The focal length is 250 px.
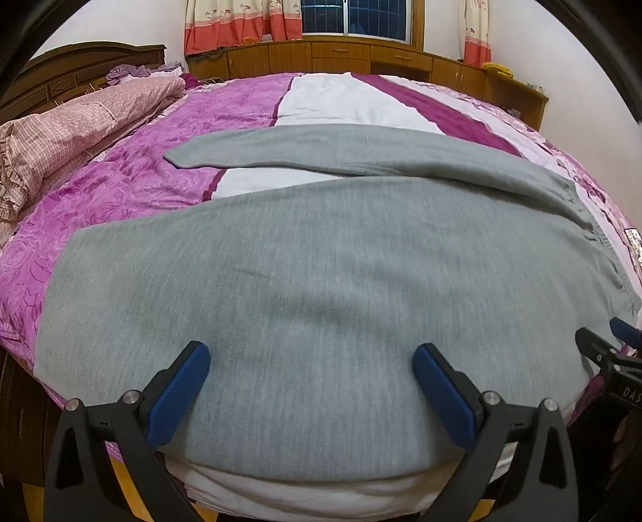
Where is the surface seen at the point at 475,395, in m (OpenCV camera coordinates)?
(0.055, 0.041, 0.061)

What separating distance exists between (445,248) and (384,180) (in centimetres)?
7.1

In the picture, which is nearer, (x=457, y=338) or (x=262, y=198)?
(x=457, y=338)

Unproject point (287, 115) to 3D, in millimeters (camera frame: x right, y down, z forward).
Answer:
(-40, -278, 369)

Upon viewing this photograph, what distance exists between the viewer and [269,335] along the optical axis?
105mm

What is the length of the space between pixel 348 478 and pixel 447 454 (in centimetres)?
4.2

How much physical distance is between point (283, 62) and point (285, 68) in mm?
68

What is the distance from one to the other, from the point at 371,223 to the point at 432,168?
8.7cm

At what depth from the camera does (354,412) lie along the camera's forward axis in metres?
0.083

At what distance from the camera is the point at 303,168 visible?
0.669 feet

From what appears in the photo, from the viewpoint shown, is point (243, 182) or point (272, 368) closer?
point (272, 368)

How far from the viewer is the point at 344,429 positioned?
0.257 ft

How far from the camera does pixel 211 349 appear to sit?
0.326ft

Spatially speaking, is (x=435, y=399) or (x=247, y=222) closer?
(x=435, y=399)

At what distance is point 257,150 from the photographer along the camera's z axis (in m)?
0.253

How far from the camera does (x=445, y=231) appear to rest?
0.475 ft

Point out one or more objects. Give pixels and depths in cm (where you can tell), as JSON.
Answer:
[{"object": "grey pants", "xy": [321, 261], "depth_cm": 13.1}, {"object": "purple bedspread", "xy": [120, 180], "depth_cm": 23.1}, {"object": "bundled pink quilt", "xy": [72, 133]}, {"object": "bed", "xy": [240, 108], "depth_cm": 44.0}]

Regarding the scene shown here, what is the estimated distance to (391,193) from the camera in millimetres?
165
